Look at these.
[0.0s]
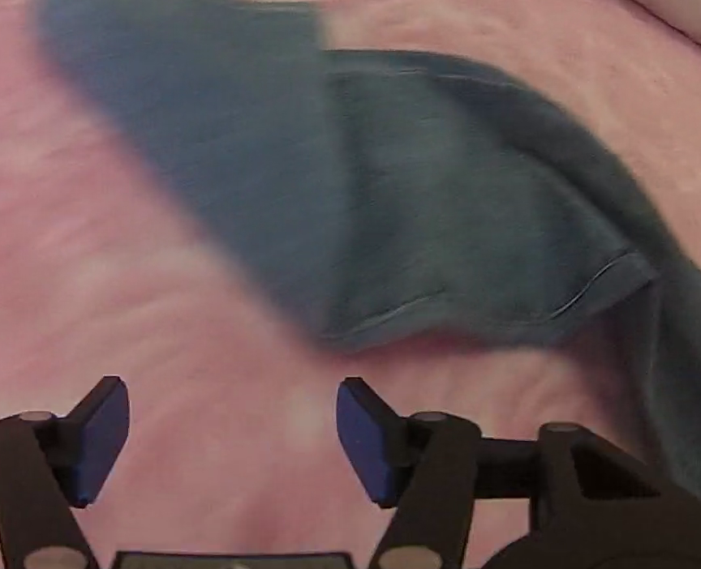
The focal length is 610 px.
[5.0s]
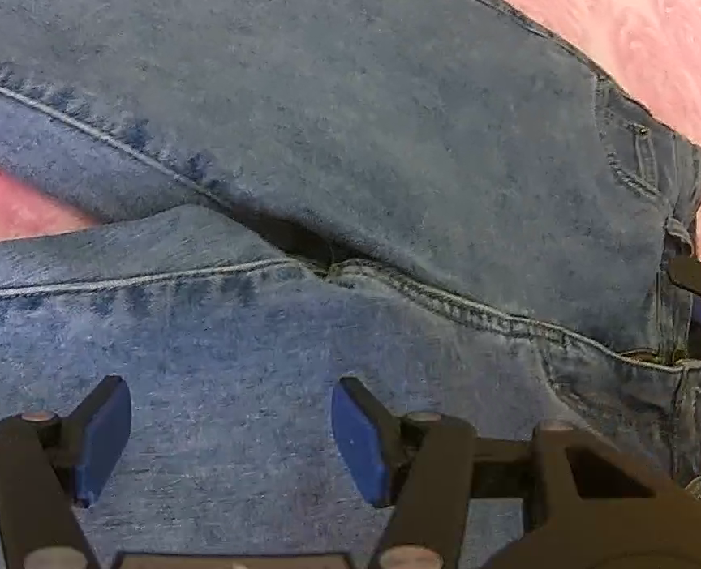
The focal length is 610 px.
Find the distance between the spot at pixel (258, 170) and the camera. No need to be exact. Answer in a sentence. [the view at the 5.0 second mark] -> The spot at pixel (258, 170) appears at a camera distance of 21 cm.
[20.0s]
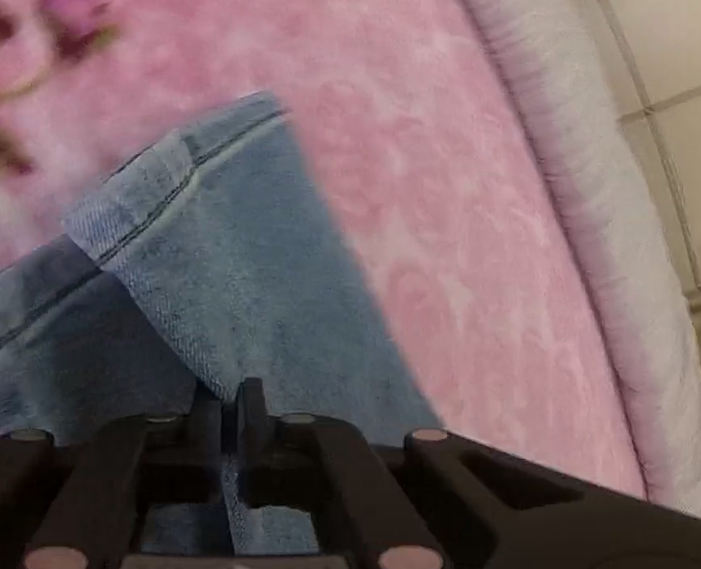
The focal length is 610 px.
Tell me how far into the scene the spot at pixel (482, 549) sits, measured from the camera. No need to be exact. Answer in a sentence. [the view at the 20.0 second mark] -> The photo places the spot at pixel (482, 549) at a depth of 7 cm.
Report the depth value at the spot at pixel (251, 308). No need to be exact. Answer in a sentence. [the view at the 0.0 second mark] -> Judging by eye, the spot at pixel (251, 308) is 23 cm from the camera.
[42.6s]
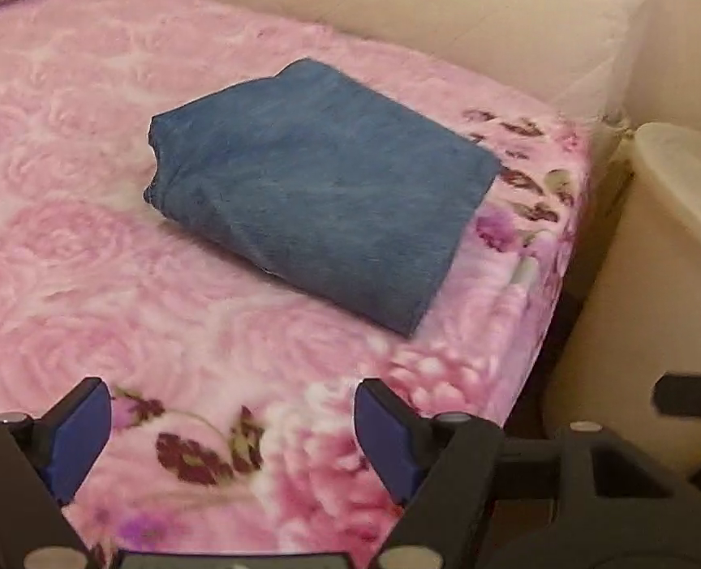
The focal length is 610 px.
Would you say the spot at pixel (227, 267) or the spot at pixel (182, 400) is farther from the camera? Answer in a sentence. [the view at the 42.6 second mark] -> Of the spot at pixel (227, 267) and the spot at pixel (182, 400), the one sitting further away is the spot at pixel (227, 267).
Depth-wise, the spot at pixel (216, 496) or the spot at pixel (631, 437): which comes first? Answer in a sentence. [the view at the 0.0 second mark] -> When the spot at pixel (216, 496) and the spot at pixel (631, 437) are compared by distance to the camera, the closer is the spot at pixel (216, 496).
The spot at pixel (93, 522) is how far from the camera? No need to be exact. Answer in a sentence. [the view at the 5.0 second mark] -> The distance from the camera to the spot at pixel (93, 522) is 16 cm.
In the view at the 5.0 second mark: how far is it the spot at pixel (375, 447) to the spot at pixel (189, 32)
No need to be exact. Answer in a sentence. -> The actual distance between the spot at pixel (375, 447) and the spot at pixel (189, 32) is close to 18 cm.
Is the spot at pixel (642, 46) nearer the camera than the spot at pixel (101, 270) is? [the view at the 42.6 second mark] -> no
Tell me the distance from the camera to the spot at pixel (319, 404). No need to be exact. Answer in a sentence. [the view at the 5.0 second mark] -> The estimated depth of the spot at pixel (319, 404) from the camera is 19 cm.
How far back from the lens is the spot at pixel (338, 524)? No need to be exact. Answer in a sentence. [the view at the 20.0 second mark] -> The distance between the lens and the spot at pixel (338, 524) is 8 cm.
